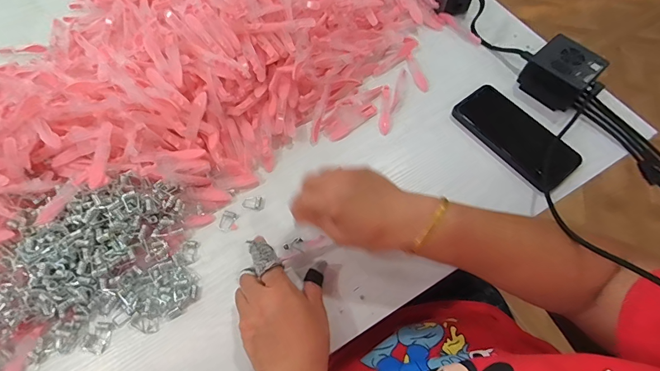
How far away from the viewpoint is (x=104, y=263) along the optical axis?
37.2 cm

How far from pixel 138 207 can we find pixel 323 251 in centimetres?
20.8

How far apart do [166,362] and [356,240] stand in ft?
0.736

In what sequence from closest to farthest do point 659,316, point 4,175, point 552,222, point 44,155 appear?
point 659,316, point 552,222, point 4,175, point 44,155

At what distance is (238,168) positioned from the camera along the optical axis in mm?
431

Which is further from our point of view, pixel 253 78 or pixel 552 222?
pixel 253 78

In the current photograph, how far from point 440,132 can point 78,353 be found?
486mm

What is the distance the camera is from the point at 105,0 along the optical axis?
1.892 ft

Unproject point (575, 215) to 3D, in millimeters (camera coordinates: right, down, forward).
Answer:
(933, 115, 1354)

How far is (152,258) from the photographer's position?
0.388 m

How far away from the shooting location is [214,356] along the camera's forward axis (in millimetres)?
356

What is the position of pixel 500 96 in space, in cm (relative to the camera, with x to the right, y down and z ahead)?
(23.6, -12.3, 49.3)

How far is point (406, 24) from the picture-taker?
0.559 meters

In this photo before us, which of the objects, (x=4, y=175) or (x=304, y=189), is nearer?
(x=304, y=189)

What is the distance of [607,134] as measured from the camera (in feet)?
1.598

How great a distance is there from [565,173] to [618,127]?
133 mm

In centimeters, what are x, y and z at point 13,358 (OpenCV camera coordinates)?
(-31.2, 17.1, 35.3)

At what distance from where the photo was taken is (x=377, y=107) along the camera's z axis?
0.492 metres

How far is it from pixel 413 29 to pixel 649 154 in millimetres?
368

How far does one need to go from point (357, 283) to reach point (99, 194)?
0.296m

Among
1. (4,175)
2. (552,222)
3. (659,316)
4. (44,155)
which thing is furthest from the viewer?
(44,155)

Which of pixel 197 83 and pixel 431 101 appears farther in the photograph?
pixel 431 101

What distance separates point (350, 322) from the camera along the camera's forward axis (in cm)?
36.8
